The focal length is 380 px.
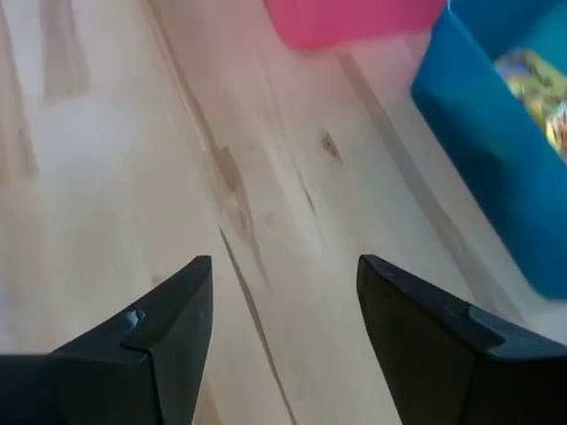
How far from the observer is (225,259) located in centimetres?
21.1

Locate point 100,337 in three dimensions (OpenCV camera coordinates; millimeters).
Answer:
(-29, 20, 60)

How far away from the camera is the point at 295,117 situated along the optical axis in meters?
0.252

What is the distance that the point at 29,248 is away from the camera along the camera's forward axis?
19.8cm

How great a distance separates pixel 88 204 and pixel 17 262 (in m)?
0.046

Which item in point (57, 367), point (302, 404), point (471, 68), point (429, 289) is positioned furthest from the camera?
point (471, 68)

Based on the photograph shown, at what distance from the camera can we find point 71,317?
18.8 cm

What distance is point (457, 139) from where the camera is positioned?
0.796ft

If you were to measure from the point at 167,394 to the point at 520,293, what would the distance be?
0.742ft

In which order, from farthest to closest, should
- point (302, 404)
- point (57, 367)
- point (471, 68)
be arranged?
point (471, 68) > point (302, 404) > point (57, 367)

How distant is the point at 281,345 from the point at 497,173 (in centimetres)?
15.2

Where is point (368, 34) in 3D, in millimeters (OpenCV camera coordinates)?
(61, -128, 281)

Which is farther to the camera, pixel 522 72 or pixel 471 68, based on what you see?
pixel 522 72

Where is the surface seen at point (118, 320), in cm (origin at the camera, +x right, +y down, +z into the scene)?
(-2.9, 1.9, 6.6)

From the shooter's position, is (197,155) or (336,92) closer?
(197,155)

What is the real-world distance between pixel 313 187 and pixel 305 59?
99mm

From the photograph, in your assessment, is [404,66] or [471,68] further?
[404,66]

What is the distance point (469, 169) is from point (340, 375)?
145 millimetres

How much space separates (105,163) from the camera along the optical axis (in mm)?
222

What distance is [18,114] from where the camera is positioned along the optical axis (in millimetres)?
225

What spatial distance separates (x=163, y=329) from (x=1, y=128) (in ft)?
0.747

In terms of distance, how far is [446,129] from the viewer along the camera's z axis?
24.9cm

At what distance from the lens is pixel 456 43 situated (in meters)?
0.214
